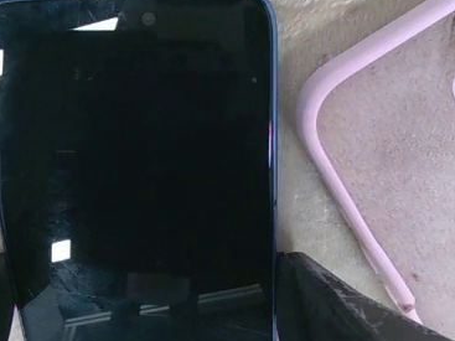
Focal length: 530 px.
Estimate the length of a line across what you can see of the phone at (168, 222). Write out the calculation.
Real size ≈ 7.0 cm
Edges: (1, 230), (275, 218)
Size in the image = sqrt((275 - 1)^2 + (230 - 218)^2) = 274 px
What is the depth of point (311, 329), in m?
0.114
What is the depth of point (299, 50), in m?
0.130
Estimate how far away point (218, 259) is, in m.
0.138
